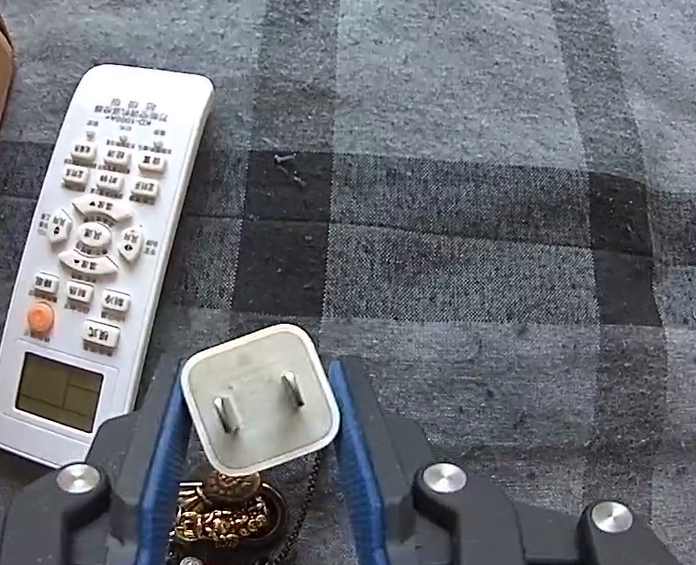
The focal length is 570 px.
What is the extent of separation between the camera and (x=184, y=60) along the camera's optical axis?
186 millimetres

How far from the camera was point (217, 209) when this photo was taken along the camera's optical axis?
0.175 metres

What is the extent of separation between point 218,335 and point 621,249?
13.6 centimetres

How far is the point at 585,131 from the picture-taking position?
189 mm

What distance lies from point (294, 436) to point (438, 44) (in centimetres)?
15.3

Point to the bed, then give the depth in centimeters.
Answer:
(548, 49), 19.7 centimeters

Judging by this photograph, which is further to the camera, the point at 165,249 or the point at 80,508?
the point at 165,249

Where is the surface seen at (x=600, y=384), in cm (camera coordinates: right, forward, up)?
(8.2, 16.7, -3.4)

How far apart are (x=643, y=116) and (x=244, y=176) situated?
15.4 cm

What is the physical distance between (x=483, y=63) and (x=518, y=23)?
2.8cm

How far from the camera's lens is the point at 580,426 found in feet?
0.539

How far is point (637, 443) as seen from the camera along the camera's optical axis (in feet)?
0.537

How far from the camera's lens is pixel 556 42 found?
0.651ft

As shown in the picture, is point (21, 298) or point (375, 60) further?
point (375, 60)

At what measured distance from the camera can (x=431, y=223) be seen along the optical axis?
17.8 centimetres

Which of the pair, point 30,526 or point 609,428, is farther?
point 609,428

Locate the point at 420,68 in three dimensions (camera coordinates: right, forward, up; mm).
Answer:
(27, 191, 76)

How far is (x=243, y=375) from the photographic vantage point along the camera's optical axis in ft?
0.354
